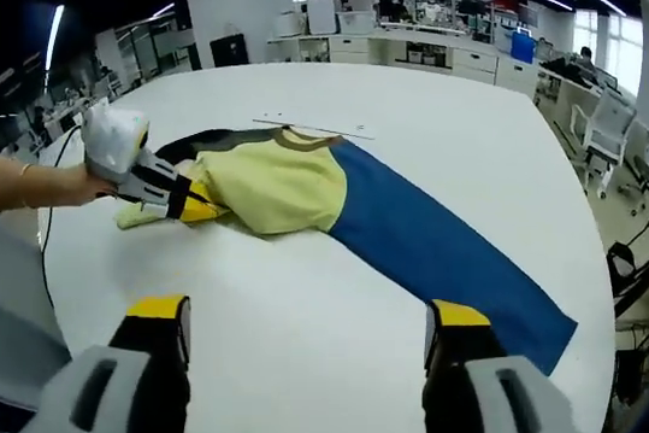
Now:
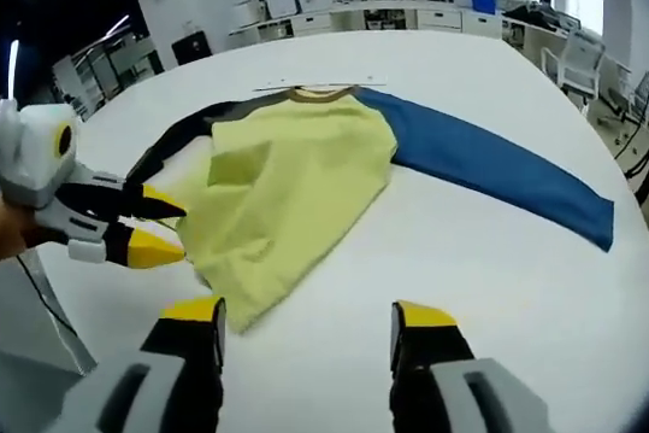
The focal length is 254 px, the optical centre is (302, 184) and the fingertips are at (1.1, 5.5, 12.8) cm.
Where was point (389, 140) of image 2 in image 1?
[337, 209]
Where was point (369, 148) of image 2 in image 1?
[313, 213]
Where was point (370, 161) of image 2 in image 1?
[309, 226]
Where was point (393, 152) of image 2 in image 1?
[333, 223]
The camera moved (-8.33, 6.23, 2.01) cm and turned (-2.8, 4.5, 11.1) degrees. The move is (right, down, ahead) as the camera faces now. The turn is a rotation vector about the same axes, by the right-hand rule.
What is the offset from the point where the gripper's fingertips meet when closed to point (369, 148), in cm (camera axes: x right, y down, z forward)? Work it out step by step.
Match in image 1: (313, 213)
Lens distortion: small
Without the rotation = (313, 213) rotated by (2.8, -4.5, -11.1) degrees = (297, 200)
Disparity in x = 297 − 369 = -72 px
Pixels from centre = 297 − 302 = -5 px
Depth = (focal length × move right − pixels from centre × move ahead) / disparity = (254 × (-8.33) − (-5) × 2.01) / (-72) = (-2115.82 − (-10.05)) / (-72) = -2105.77 / (-72) = 29.2 cm
Right of the camera = (x − centre x) × depth / focal length = (369 − 302) × 29.2 / 254 = 7.7 cm
Down from the camera = (y − centre y) × depth / focal length = (148 − 184) × 29.2 / 254 = -4.1 cm
From the fingertips = (right, down, depth) − fingertips = (7.7, -4.1, 29.2) − (1.1, 5.5, 12.8) = (6.6, -9.6, 16.4) cm
If I closed now, would that point be between the fingertips? no
